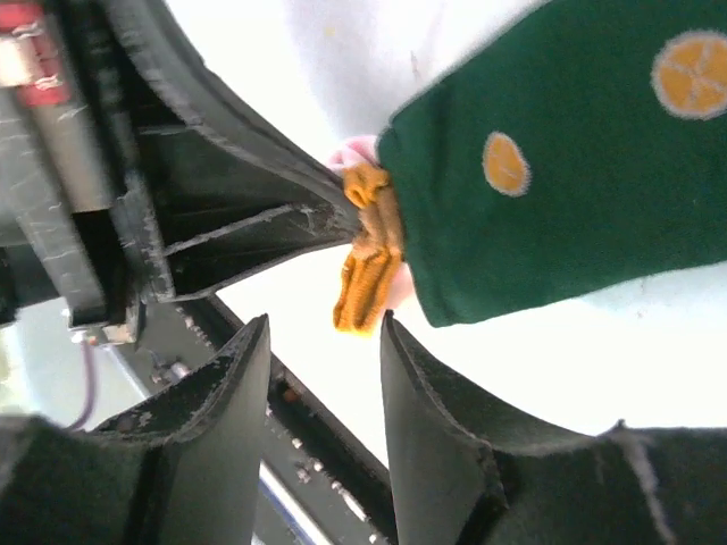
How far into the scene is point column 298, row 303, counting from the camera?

I'd estimate 25.0 centimetres.

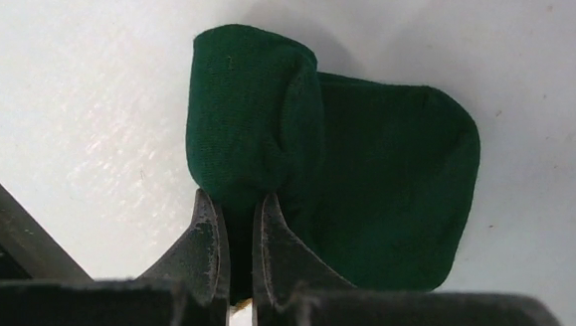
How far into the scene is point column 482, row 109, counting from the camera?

I'd estimate 16.4 centimetres.

